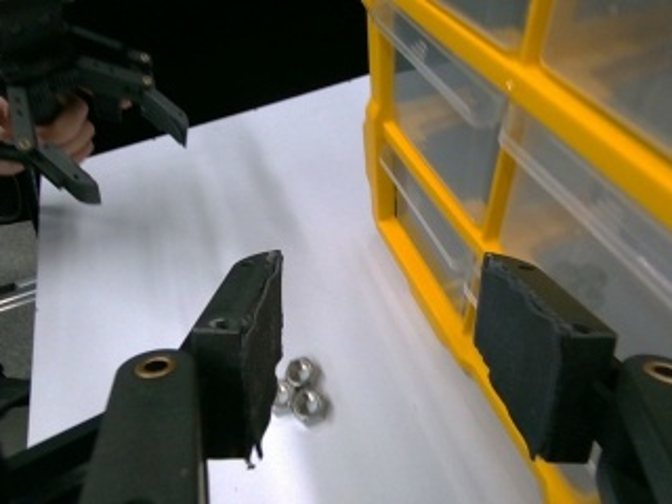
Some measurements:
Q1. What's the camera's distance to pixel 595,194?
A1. 15.4 cm.

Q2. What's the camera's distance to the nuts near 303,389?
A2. 31.3 cm.

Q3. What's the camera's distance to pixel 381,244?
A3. 40.0 cm.

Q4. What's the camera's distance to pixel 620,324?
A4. 17.0 cm.

